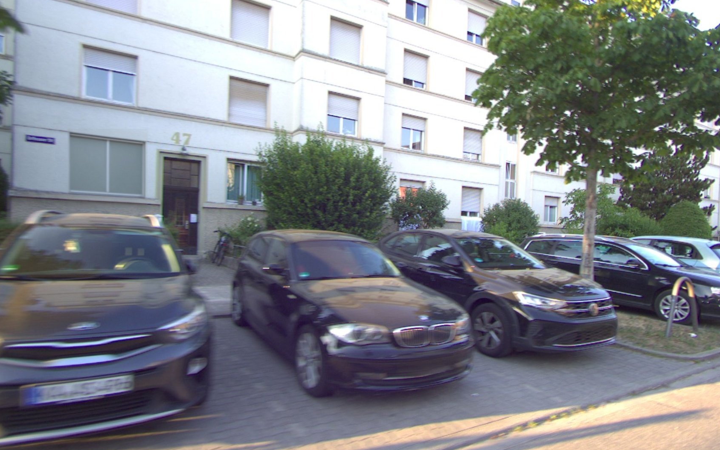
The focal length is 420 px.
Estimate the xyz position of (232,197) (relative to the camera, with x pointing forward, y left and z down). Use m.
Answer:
(16.35, 5.01, -1.05)

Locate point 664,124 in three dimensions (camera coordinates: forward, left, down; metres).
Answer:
(7.36, -5.15, -1.63)

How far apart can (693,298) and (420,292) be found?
6387mm

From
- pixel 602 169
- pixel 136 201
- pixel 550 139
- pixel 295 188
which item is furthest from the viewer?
pixel 136 201

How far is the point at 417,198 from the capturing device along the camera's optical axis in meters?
18.1

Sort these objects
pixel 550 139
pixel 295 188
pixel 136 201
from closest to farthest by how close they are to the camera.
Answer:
pixel 550 139, pixel 295 188, pixel 136 201

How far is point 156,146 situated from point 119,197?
2.13m

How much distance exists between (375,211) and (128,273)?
37.7 ft

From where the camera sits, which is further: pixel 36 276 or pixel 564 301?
pixel 564 301

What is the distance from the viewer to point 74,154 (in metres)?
13.3

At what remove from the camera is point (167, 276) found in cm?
338

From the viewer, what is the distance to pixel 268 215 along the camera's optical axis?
16.4 meters

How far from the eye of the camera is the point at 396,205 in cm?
1853

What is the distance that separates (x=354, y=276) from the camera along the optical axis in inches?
182

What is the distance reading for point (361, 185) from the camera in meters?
13.2

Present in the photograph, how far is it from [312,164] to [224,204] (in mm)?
4448

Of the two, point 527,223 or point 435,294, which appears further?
point 527,223

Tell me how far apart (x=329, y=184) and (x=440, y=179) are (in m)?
10.2

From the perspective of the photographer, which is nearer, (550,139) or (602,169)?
(602,169)

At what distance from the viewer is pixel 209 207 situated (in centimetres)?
1556

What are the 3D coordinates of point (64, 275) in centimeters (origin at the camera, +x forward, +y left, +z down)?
(316, 229, 38)

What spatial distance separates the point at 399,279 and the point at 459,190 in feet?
62.7

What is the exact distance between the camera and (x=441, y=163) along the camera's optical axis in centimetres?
2186
